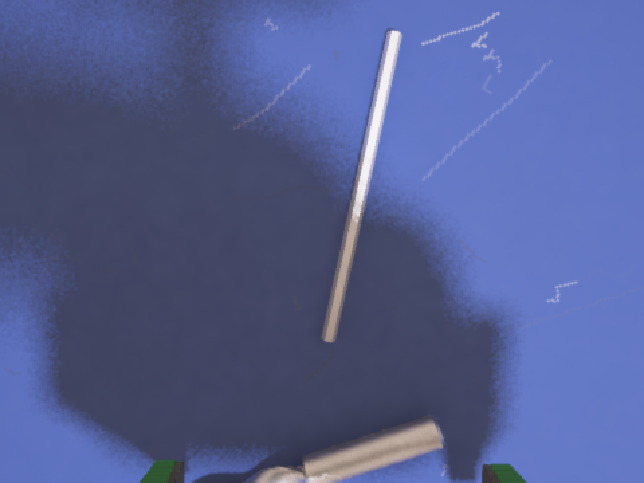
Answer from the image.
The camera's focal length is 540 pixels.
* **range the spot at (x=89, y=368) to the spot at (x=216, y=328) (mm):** 38
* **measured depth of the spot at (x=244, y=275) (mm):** 147
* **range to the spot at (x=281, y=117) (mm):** 143
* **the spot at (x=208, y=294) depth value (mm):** 148
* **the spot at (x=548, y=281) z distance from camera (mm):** 147
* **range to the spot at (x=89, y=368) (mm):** 150
